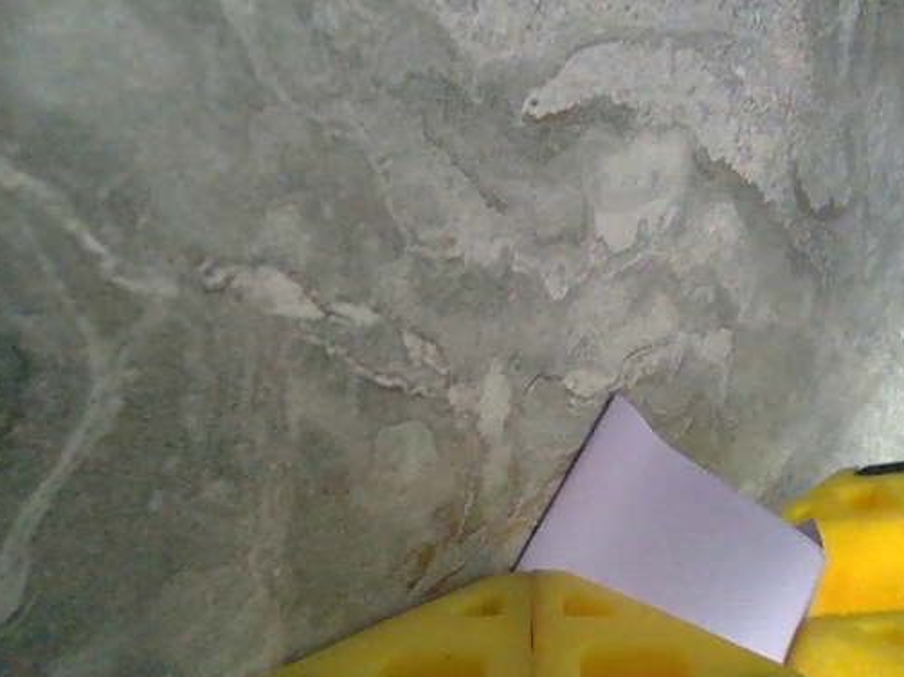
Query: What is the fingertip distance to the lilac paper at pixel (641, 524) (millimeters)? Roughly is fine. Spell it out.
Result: Twenty-three millimetres
